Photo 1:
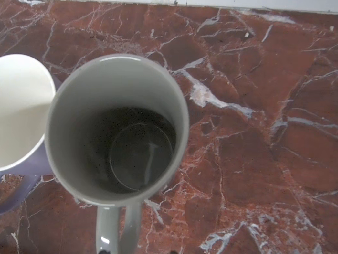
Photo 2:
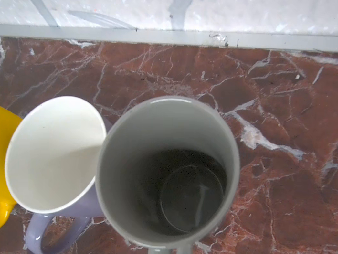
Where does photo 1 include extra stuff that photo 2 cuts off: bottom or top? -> bottom
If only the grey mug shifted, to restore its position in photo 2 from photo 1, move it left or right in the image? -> right
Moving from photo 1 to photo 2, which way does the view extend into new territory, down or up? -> up
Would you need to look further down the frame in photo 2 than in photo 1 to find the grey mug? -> yes
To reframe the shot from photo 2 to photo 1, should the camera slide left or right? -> right
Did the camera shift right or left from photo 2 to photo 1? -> right
